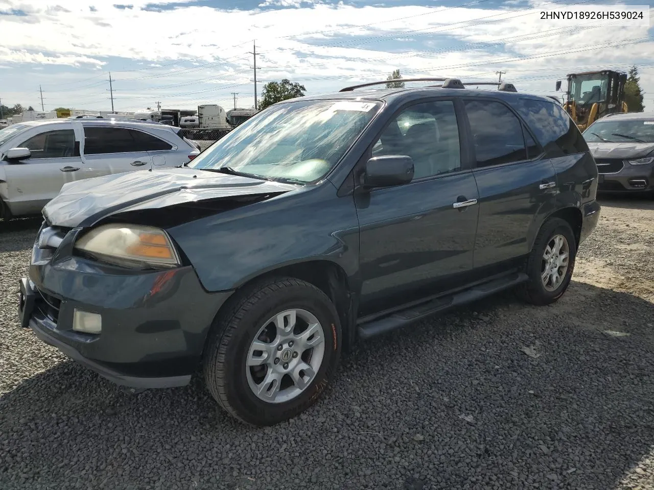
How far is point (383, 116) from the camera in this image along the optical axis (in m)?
3.27

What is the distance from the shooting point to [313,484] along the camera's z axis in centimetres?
237

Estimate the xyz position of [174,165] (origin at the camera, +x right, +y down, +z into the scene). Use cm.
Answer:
(-236, -124, 803)

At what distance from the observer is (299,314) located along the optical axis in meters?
2.79

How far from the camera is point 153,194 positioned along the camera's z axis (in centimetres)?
272

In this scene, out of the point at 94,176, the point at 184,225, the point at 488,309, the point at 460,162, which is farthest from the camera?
the point at 94,176

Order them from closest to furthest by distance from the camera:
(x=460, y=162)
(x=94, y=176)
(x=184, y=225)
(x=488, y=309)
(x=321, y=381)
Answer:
(x=184, y=225) → (x=321, y=381) → (x=460, y=162) → (x=488, y=309) → (x=94, y=176)

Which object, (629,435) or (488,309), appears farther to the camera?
(488,309)

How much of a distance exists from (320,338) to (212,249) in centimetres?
83

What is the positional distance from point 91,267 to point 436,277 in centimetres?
215

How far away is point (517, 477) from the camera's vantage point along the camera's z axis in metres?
2.42

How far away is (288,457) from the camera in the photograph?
8.39 ft

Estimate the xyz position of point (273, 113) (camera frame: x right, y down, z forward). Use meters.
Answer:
(-0.41, -1.02, 4.01)

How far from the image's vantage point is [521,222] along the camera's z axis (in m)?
4.10

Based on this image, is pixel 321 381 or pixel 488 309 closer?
pixel 321 381

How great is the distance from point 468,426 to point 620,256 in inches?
183

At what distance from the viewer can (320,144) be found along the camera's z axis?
3262 mm

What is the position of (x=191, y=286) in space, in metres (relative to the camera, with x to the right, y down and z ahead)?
(-0.63, 0.19, 2.41)

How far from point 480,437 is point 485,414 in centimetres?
24

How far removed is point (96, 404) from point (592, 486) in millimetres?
2596

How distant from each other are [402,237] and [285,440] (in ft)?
4.49

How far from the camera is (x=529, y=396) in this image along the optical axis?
3.13 meters
